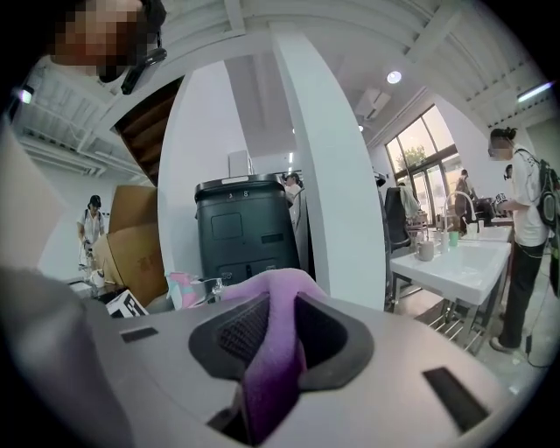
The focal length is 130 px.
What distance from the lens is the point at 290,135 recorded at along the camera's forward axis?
469.5 centimetres

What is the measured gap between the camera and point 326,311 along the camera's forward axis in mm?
76

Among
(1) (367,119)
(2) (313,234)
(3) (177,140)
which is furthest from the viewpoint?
(1) (367,119)

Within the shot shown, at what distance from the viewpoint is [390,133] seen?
3.810 metres

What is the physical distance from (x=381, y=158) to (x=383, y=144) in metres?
0.773

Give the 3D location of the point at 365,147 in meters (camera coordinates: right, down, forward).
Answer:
(0.284, -0.274, 0.368)

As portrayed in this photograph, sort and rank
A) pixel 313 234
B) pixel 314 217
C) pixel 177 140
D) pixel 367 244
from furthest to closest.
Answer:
pixel 177 140 > pixel 313 234 > pixel 314 217 > pixel 367 244

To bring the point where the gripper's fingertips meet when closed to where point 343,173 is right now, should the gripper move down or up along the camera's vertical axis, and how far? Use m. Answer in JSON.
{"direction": "up", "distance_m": 0.219}

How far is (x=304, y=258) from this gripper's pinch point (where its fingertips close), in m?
0.898

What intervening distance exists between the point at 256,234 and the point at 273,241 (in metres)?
0.093

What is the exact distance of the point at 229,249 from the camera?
63.1 centimetres

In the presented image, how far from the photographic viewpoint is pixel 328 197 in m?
0.371

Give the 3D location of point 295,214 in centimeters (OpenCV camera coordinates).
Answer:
(10.9, -10.6, 110.8)

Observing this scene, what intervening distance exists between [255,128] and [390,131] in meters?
5.382

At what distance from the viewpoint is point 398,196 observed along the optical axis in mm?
929

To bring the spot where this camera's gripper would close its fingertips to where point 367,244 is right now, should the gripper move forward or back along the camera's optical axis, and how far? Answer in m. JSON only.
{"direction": "forward", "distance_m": 0.259}

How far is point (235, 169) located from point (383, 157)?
639.3cm

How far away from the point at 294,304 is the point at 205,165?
1.310 m

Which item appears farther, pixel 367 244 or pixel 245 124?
pixel 245 124

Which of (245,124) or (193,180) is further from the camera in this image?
(245,124)

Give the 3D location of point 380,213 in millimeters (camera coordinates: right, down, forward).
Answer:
(313, -46, 366)

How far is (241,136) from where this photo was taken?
2.400 meters

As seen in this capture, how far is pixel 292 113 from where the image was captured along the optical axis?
1.737 ft

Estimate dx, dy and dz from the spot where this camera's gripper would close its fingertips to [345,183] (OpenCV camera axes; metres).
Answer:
(0.198, -0.187, 0.263)

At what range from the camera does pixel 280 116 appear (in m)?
3.827

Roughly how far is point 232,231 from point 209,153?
0.987 meters

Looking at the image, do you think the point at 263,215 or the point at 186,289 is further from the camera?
the point at 263,215
